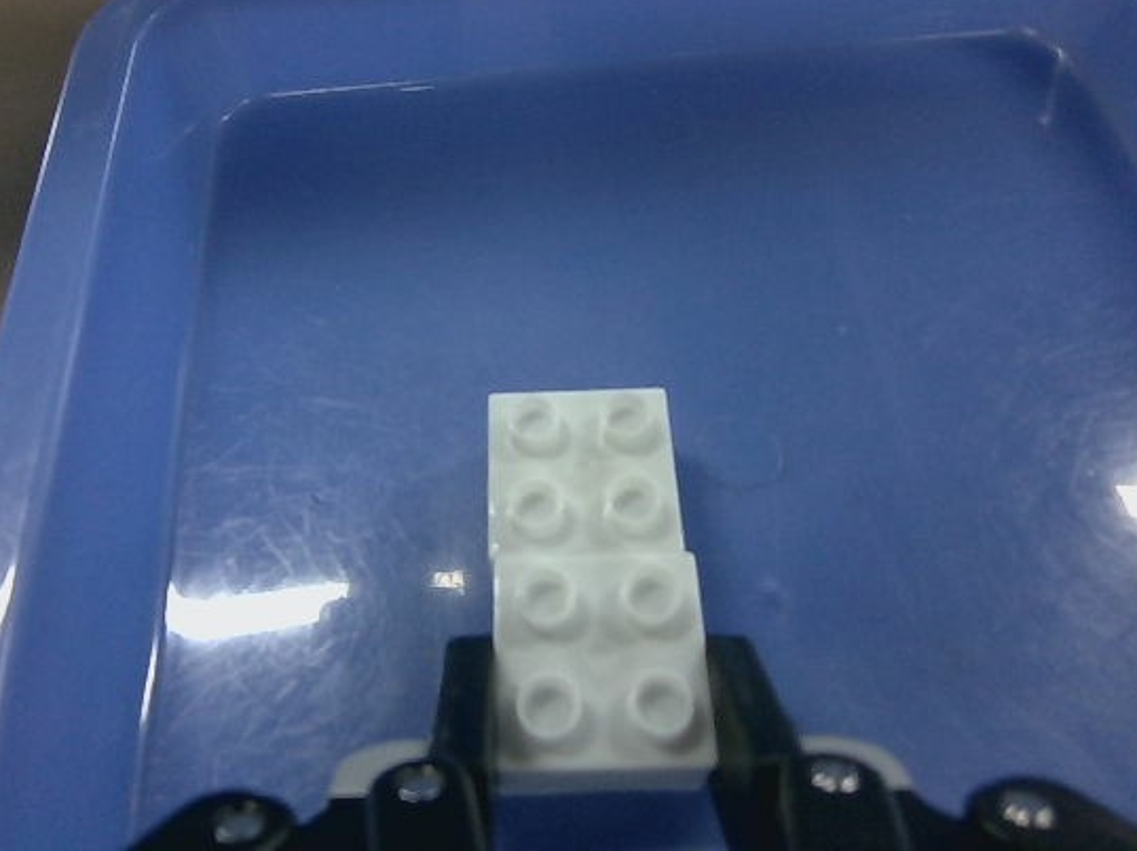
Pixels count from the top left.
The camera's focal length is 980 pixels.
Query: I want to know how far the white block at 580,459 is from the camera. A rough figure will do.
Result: 17 cm
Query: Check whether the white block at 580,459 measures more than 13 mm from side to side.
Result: yes
